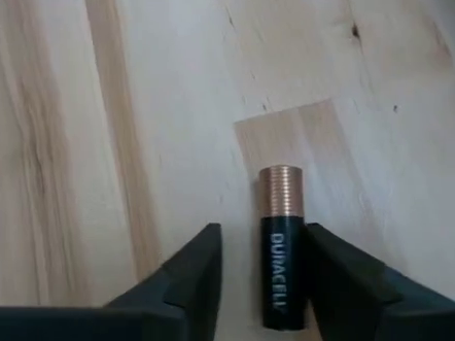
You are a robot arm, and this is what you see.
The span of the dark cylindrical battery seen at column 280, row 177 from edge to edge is 11 mm.
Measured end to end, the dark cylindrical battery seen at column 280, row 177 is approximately 44 mm.
